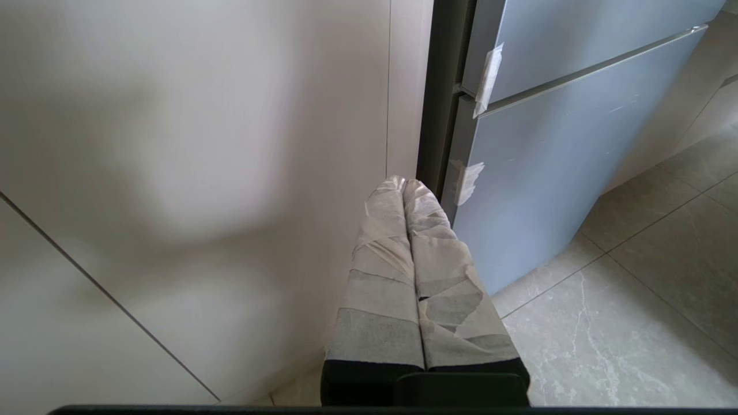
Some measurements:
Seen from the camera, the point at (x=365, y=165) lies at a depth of 633 mm.
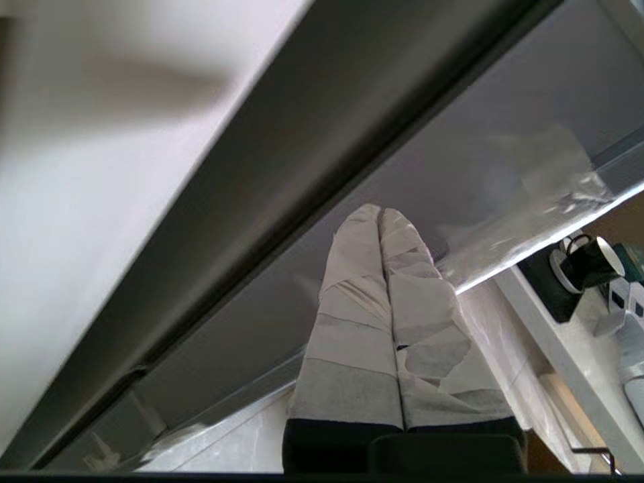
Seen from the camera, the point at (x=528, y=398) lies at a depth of 2270 mm.
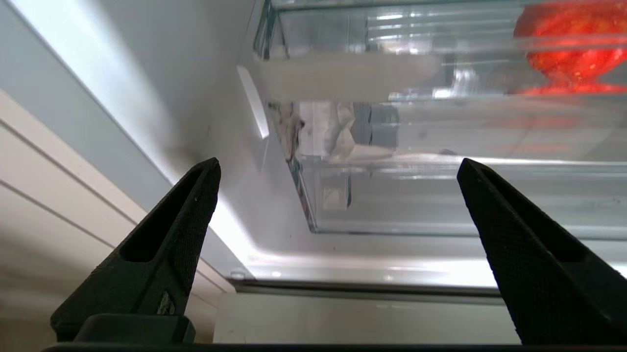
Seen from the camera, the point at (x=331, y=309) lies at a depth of 248 mm.
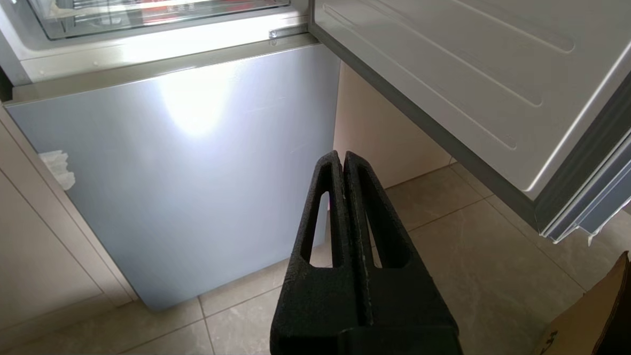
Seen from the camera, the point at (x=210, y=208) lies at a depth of 888 mm.
